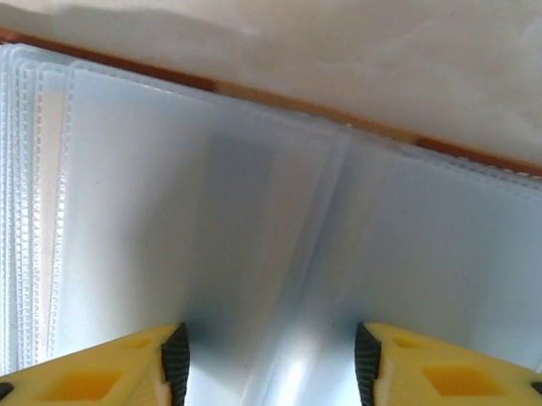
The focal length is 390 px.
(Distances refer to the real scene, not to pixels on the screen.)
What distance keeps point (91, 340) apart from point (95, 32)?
84 mm

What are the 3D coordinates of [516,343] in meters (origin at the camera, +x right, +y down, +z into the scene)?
(0.060, 0.034, 0.095)

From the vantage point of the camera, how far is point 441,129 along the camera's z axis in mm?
82

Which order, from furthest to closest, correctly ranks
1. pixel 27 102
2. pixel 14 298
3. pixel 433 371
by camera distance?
pixel 14 298
pixel 27 102
pixel 433 371

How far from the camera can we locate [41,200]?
0.101 m

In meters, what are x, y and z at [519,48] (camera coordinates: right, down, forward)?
(0.049, -0.030, 0.075)

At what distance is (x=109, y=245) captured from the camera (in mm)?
103

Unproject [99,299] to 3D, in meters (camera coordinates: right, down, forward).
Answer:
(-0.048, 0.027, 0.108)

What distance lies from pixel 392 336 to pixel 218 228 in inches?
1.82

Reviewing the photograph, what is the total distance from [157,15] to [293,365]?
0.304 ft

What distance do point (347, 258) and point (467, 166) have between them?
0.034 metres

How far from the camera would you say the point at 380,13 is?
0.076m

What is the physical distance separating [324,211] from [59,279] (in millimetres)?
76

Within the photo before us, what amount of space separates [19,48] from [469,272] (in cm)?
11.7

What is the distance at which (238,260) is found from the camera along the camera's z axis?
0.321 ft

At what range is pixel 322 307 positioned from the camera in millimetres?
99

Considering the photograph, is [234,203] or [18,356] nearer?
[234,203]

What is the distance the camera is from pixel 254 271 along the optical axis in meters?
0.098

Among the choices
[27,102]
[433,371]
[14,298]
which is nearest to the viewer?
[433,371]

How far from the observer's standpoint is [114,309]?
0.356ft

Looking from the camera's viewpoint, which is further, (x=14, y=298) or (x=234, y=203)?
(x=14, y=298)

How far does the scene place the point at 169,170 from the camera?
93 mm
